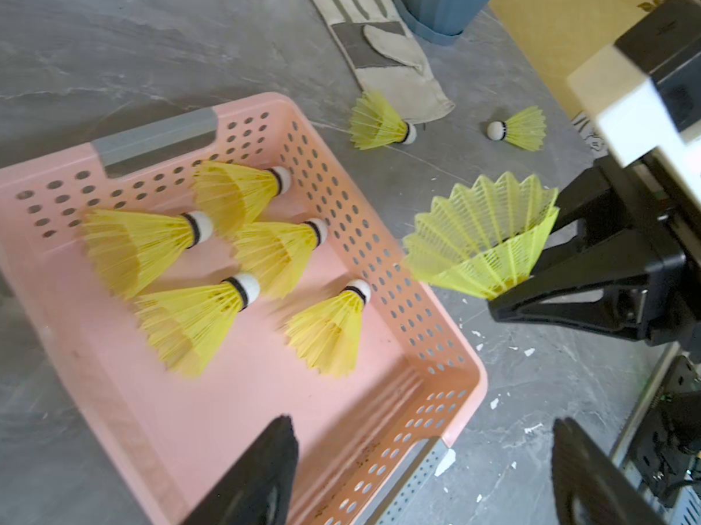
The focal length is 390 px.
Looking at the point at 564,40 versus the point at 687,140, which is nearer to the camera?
the point at 687,140

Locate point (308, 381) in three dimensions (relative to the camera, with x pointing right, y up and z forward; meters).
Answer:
(-0.031, -0.092, 0.348)

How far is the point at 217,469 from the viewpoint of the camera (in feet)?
1.02

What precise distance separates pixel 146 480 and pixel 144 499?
0.01 meters

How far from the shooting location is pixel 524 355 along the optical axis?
0.43 metres

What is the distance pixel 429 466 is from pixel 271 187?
0.25m

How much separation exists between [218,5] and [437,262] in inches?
17.18

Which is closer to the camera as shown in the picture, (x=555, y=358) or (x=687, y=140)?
(x=687, y=140)

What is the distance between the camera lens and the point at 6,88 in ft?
1.16

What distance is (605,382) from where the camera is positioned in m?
0.46

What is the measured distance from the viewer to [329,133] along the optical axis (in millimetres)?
446

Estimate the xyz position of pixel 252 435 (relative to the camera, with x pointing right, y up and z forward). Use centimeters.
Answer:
(-7.0, -12.0, 32.4)

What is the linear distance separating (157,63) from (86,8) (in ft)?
0.25

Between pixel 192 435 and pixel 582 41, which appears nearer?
pixel 192 435

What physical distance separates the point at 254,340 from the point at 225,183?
0.12 metres

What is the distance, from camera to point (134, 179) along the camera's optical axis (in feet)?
1.03

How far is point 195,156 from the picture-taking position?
0.33 metres

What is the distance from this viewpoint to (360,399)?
0.36 metres

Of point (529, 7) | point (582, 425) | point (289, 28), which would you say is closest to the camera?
point (582, 425)

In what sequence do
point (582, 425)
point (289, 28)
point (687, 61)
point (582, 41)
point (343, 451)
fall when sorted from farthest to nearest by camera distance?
point (582, 41) > point (289, 28) > point (582, 425) > point (343, 451) > point (687, 61)

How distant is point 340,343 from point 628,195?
23.0 centimetres

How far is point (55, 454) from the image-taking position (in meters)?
0.29

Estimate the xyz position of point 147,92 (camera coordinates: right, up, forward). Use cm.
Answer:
(-18.8, 15.2, 39.1)
